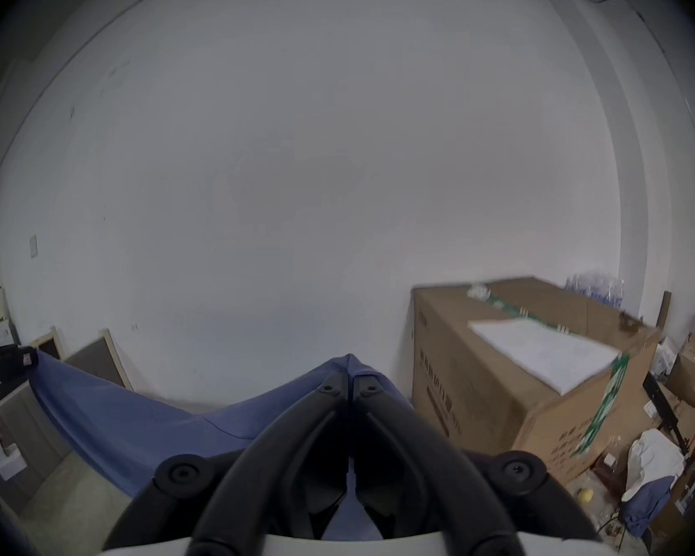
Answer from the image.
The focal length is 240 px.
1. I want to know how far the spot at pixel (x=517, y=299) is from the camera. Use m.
0.602 m or so.
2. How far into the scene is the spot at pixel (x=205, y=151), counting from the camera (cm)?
The spot at pixel (x=205, y=151) sits about 69.8 cm away.
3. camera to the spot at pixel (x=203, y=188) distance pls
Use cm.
72.9 cm.
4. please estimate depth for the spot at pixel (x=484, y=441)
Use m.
Depth: 0.314 m.
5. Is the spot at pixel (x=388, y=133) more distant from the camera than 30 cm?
Yes.
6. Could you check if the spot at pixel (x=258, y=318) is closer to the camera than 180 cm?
Yes.
